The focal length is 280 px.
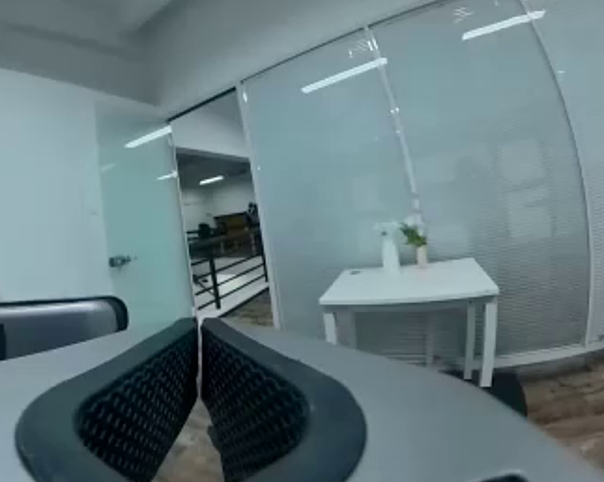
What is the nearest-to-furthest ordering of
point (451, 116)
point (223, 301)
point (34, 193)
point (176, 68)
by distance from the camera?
point (34, 193) < point (451, 116) < point (176, 68) < point (223, 301)

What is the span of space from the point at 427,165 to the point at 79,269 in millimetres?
2252

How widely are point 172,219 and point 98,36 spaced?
1785 mm

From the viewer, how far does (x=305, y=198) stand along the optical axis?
6.436 feet

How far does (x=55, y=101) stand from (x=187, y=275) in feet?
5.813

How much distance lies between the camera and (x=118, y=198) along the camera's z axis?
1.713 metres

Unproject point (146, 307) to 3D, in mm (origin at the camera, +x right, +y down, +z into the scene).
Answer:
(-1119, 551, 1922)

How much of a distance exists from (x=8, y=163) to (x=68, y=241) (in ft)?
2.057

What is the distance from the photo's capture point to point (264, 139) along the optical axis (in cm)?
196.0

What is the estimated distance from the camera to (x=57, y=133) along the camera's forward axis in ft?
4.104

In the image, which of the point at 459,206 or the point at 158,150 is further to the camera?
the point at 158,150

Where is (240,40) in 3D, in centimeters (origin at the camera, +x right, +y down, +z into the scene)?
(-38.8, -155.7, 181.8)

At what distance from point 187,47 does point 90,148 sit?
1298 millimetres

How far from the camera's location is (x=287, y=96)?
1.849 m

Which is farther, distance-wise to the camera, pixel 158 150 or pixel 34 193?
pixel 158 150

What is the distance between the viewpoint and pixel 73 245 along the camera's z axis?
4.602 feet

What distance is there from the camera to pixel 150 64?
2.078 m

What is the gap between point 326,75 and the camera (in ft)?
5.743

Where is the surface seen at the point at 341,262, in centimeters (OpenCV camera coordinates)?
(25.9, 14.2, 197.6)

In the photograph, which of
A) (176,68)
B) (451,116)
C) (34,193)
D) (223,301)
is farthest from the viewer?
(223,301)

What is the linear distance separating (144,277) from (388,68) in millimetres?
2235

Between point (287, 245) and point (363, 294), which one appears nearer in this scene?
point (363, 294)

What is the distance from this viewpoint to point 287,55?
175.5 centimetres
